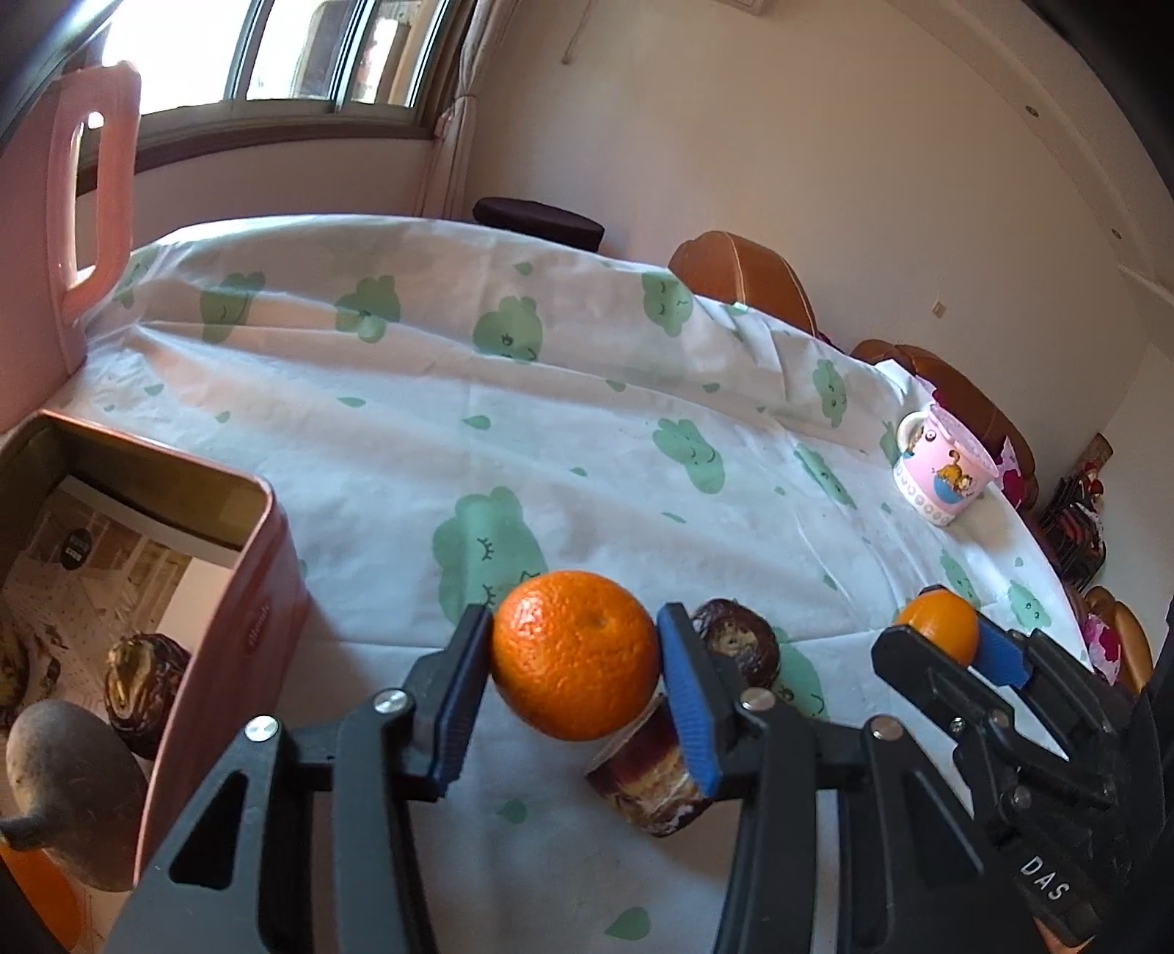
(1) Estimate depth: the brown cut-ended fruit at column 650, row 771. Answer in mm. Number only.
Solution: 97
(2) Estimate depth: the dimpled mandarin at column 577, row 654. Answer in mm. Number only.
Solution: 98
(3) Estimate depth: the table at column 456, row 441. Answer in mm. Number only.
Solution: 198
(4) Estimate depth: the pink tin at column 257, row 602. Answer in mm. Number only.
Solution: 88
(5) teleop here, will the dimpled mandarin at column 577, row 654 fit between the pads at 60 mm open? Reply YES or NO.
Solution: YES.
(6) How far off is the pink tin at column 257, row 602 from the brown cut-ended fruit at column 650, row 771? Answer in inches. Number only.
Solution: 4
